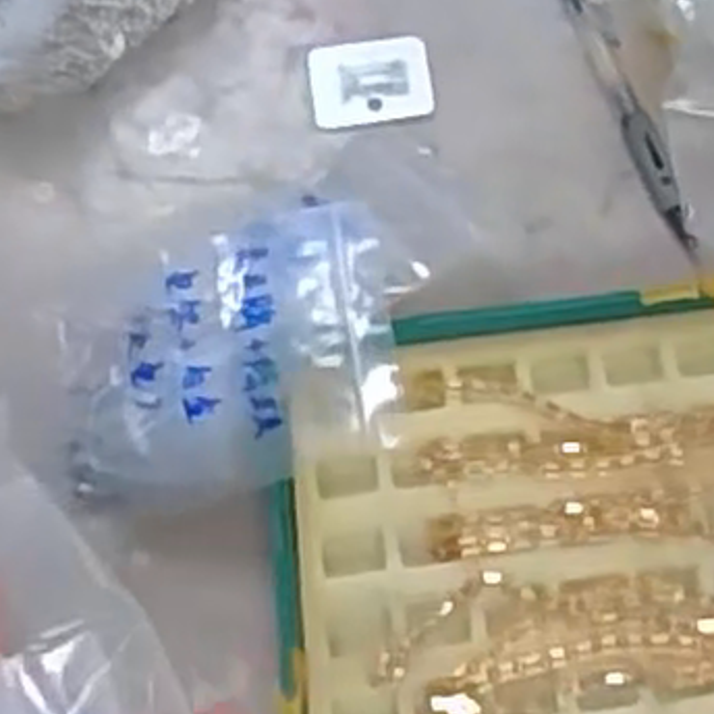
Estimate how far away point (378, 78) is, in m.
0.561
